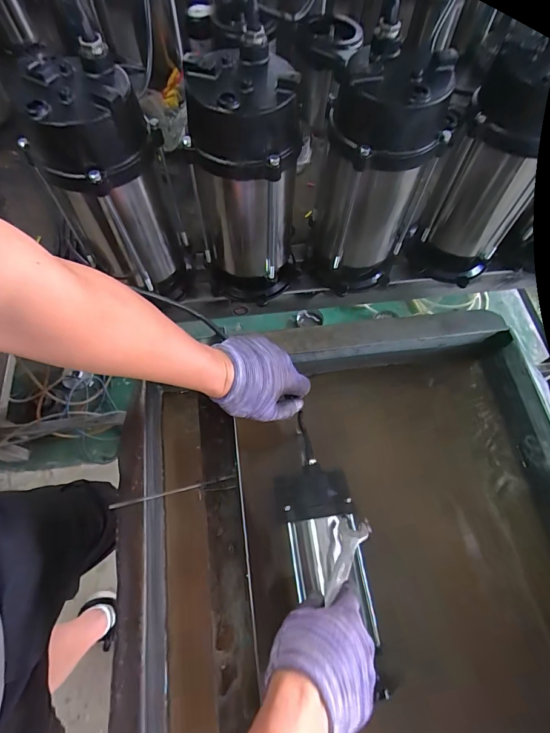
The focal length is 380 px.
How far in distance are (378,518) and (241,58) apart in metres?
0.616

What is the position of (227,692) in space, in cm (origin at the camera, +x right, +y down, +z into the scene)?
(-4.9, 34.0, 39.2)

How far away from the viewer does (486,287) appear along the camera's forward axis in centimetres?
65.8

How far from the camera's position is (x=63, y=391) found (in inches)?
54.80

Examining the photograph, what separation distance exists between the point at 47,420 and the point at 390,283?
1089mm

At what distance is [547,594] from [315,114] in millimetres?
923

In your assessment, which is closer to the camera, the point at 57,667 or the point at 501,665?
the point at 501,665

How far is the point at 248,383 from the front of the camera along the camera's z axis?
43.9cm

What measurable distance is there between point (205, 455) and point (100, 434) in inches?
37.40

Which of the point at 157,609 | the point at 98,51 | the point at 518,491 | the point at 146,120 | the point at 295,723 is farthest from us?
the point at 518,491

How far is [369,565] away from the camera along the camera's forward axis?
0.567m

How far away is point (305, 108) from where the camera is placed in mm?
755

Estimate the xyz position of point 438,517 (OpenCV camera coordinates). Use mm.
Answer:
(246, 228, 568)

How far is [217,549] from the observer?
44.3 cm

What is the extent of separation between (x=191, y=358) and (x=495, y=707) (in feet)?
1.813

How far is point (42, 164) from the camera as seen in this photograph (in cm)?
38.4

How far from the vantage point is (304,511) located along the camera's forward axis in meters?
0.559

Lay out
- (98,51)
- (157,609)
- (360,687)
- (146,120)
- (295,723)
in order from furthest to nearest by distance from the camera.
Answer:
(157,609)
(146,120)
(98,51)
(360,687)
(295,723)

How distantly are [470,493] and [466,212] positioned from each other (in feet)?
1.360

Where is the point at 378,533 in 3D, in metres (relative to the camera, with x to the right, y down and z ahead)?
(0.158, 0.257, 0.578)

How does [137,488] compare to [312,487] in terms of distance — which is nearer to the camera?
[137,488]

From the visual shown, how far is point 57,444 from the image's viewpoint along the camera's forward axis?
1280 mm
